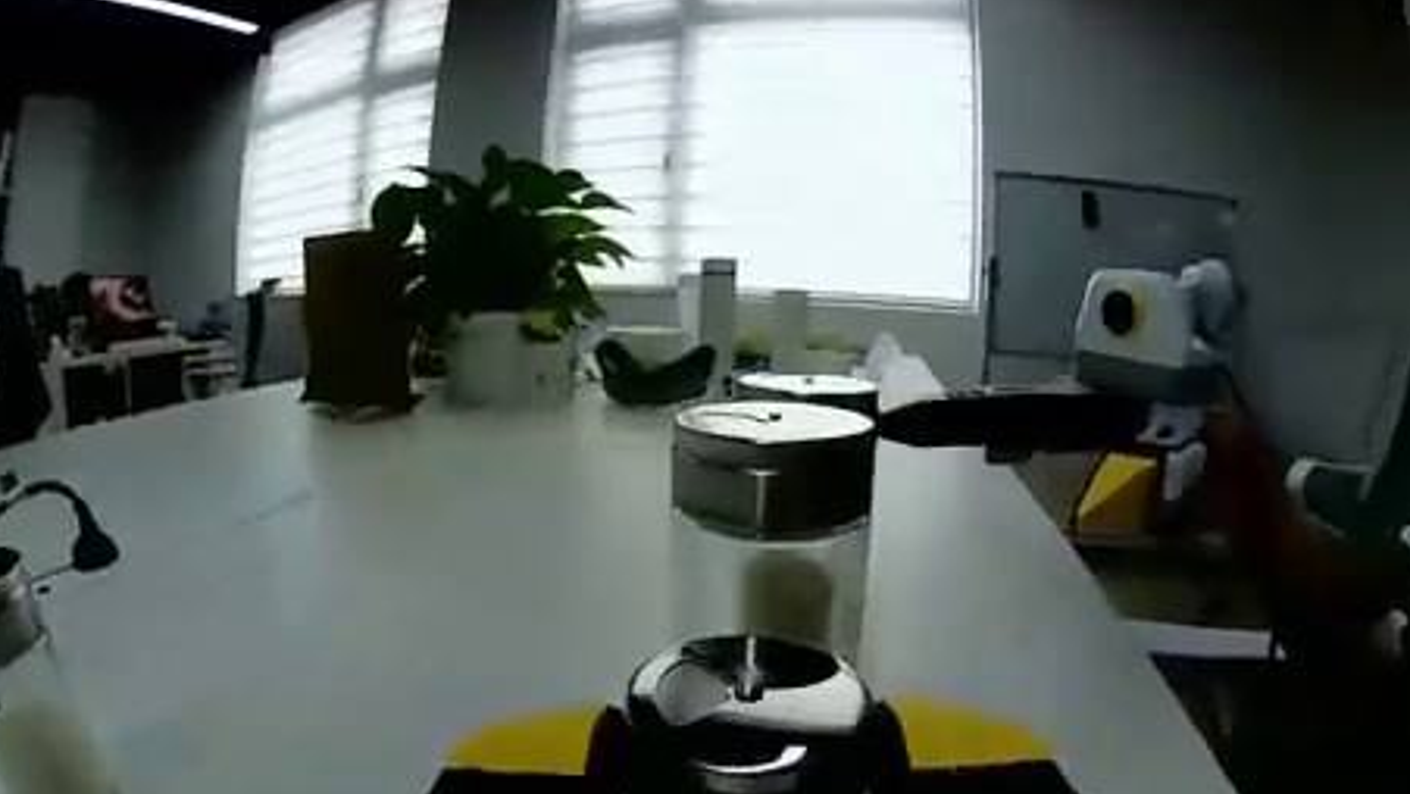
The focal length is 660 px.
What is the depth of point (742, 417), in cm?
17.8
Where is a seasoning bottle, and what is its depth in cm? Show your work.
Position in the image: (770, 479)
Opposite edges: (677, 521), (868, 533)
Size in pixels = sqrt((868 - 677)^2 + (533 - 521)^2) = 191 px
True size ≈ 4.9 cm
Depth = focal length * true size / size in pixels = 660 * 4.9 / 191 = 16.9 cm
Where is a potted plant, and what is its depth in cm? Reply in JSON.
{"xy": [504, 239], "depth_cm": 81.9}
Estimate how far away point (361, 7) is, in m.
2.622
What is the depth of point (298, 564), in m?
0.320
